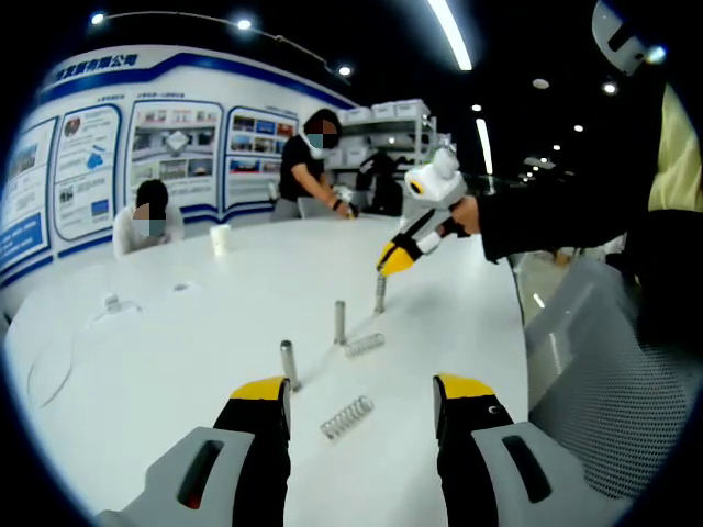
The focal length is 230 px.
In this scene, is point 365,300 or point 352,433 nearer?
point 352,433

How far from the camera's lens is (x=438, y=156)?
280 mm

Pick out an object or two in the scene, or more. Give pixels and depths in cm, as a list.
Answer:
- loose spring (348, 415): 18.2 cm

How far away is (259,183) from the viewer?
231.4cm

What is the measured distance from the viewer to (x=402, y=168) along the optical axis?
2345 mm

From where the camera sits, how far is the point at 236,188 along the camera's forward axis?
2.084m

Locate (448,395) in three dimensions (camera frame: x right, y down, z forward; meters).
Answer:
(0.037, 0.051, 0.080)

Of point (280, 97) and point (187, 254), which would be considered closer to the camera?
point (187, 254)

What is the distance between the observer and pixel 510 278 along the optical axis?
1.865 feet

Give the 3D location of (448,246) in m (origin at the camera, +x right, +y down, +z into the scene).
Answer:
(0.370, -0.095, 0.890)

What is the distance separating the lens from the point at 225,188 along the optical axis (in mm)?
1977

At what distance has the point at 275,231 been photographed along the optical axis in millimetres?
1011

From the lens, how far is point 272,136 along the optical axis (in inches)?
88.39

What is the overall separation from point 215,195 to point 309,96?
1828mm

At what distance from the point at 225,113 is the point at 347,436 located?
2593mm

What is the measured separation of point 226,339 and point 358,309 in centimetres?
21.3

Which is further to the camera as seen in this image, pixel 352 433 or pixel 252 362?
pixel 252 362

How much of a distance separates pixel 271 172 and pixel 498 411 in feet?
9.267
